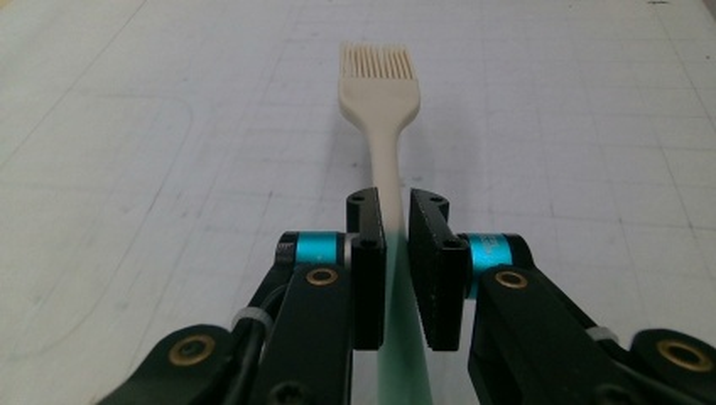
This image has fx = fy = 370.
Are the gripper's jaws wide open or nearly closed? Nearly closed
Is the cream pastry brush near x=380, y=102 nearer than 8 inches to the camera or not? yes
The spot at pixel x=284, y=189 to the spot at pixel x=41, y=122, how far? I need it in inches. 6.5 inches
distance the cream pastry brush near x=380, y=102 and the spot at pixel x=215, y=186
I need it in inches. 3.5 inches
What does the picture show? A black robotic gripper with blue parts is positioned around the handle of a cream and green pastry brush on a pale, marked surface.
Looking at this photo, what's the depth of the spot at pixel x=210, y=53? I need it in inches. 9.3 inches
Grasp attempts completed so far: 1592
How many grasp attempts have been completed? 1592 grasp attempts have been completed.
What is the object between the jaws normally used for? Spreading oil, glaze or sauce on food
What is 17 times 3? 17 times 3 is 51.
